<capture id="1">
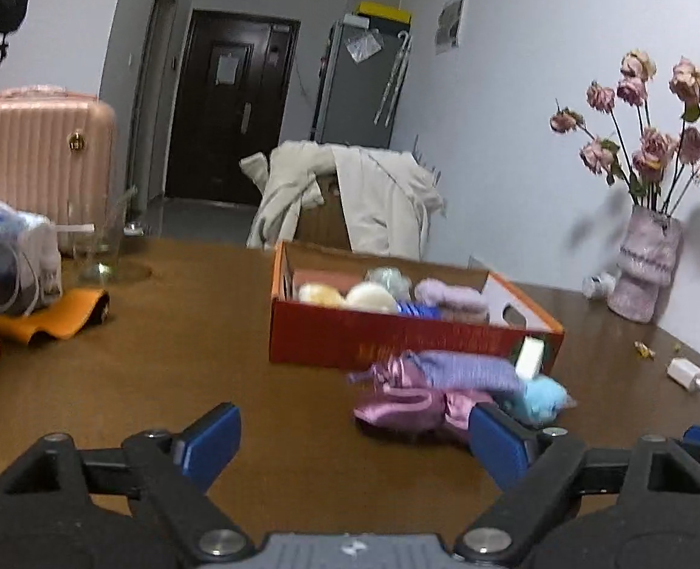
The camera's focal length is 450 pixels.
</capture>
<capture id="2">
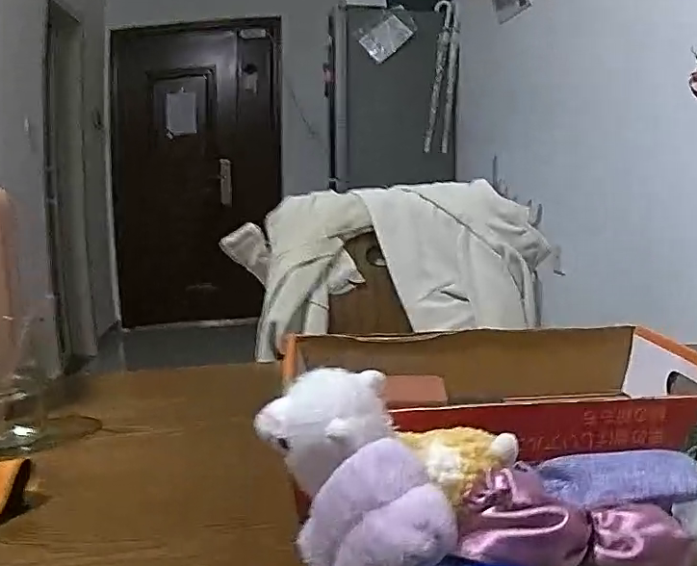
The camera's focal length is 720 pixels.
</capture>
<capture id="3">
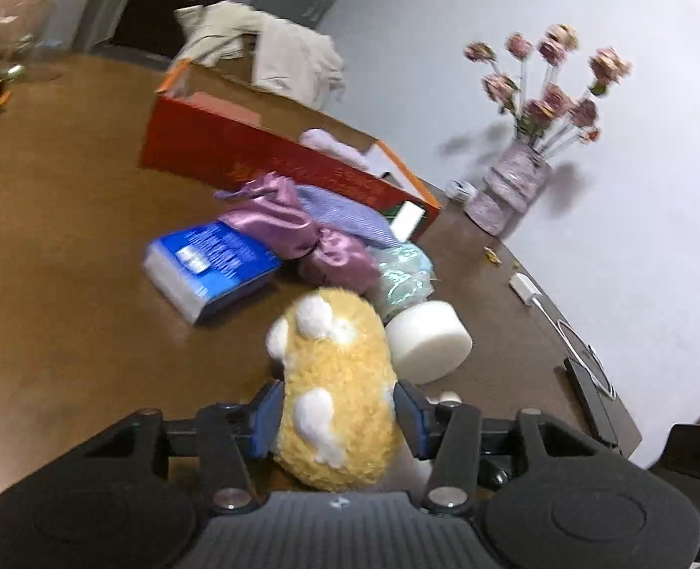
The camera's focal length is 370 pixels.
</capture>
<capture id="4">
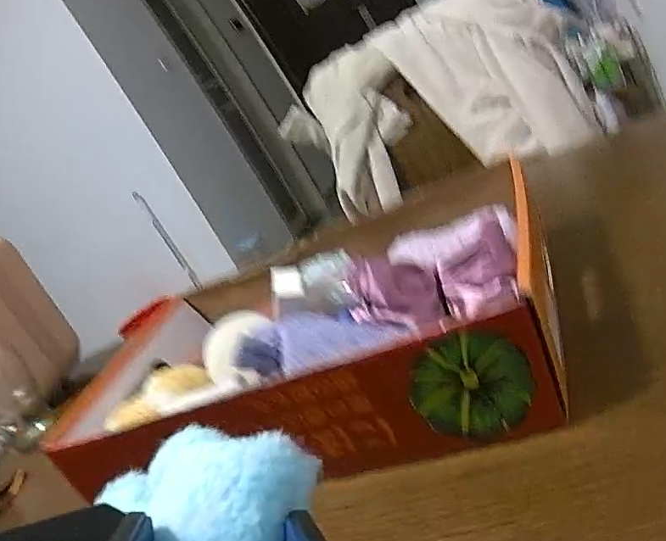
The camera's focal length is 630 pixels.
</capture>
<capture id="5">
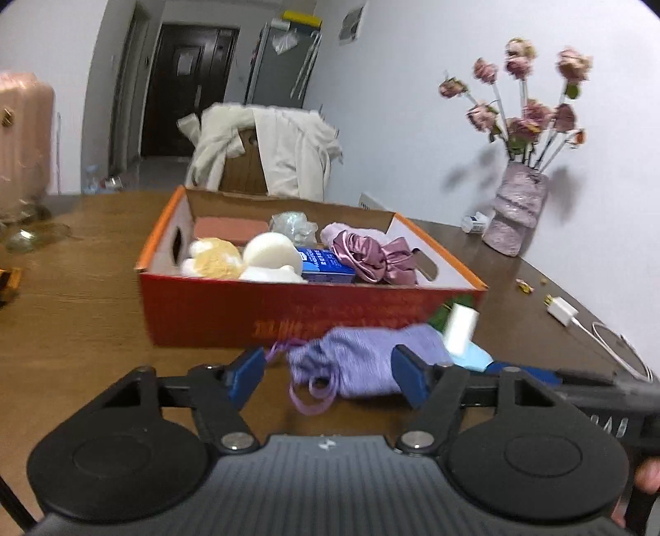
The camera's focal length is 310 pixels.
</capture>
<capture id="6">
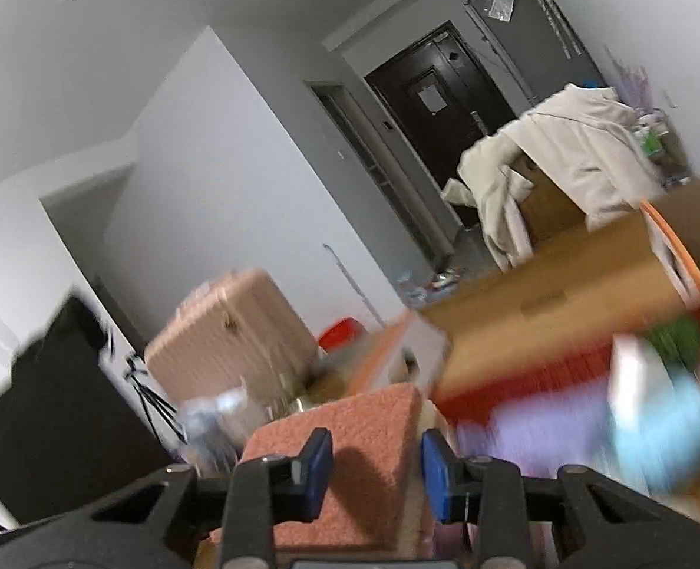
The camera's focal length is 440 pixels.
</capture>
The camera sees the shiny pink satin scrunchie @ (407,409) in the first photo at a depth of 13.4 inches.
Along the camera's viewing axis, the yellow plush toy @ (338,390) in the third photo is 5.4 inches out.
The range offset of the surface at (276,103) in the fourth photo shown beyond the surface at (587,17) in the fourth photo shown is 87.5 inches.
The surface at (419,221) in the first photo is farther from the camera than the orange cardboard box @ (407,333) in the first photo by 35.1 inches.
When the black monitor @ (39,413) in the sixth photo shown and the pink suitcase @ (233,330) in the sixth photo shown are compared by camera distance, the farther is the pink suitcase.
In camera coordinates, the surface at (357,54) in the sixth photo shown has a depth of 176.0 inches.
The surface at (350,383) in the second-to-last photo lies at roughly 8.1 inches from the camera.
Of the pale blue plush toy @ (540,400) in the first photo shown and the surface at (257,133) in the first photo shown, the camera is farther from the surface at (257,133) in the first photo shown.
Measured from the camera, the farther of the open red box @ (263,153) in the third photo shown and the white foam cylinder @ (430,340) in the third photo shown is the open red box.
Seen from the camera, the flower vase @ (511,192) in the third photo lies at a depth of 31.5 inches.
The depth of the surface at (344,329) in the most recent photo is 125.7 inches.
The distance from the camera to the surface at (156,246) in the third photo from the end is 120.3 inches.
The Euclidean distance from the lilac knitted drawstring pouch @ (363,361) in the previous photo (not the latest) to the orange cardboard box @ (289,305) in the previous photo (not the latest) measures 2.7 inches.
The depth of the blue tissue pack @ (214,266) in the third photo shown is 7.9 inches.
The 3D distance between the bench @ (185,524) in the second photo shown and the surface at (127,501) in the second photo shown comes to 2.3 inches.
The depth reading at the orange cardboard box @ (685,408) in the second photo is 16.5 inches.
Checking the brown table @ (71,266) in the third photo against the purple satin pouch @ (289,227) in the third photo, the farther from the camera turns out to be the purple satin pouch.
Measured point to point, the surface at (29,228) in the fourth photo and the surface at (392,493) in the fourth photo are 129.8 inches apart.
